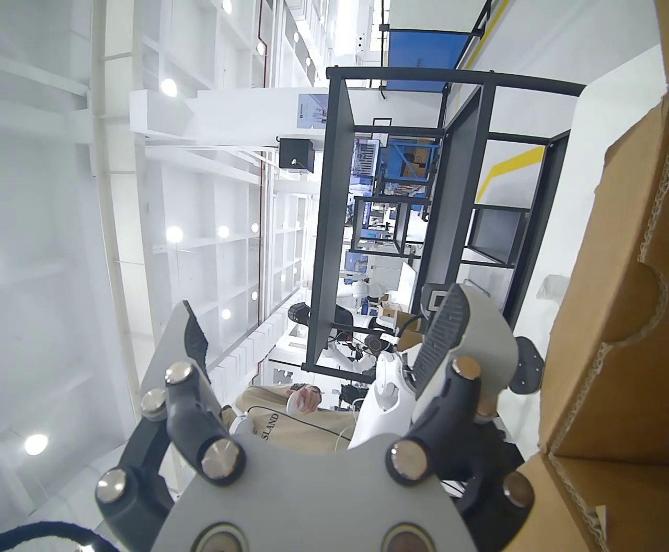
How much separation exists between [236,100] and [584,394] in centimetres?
358.0

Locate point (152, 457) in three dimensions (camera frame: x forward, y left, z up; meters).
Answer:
(0.069, 0.048, -0.050)

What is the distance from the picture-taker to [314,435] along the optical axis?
817mm

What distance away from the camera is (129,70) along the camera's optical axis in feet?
7.79

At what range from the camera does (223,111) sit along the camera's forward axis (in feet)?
9.35

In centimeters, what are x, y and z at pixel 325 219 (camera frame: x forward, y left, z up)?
(64.0, 0.0, 14.2)

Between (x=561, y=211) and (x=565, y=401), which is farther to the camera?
(x=561, y=211)

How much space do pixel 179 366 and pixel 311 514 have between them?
0.06 m

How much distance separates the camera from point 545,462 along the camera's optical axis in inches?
6.23

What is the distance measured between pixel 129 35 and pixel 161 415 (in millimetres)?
3781

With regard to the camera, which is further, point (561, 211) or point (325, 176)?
point (325, 176)

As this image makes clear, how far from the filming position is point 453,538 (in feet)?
0.15

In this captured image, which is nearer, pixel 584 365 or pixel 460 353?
pixel 460 353

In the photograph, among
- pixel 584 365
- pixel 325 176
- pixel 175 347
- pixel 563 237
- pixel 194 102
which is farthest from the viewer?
pixel 194 102

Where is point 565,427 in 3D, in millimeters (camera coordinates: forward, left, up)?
(152, -157, -98)

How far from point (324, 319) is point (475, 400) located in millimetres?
686

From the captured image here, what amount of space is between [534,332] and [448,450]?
503 mm

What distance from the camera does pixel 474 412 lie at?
67mm

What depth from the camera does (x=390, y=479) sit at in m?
0.06

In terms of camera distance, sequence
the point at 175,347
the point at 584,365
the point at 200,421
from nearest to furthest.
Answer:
1. the point at 200,421
2. the point at 175,347
3. the point at 584,365

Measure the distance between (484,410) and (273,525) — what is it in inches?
2.52

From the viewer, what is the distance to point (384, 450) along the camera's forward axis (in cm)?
6.1

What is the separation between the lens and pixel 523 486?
6.0 cm
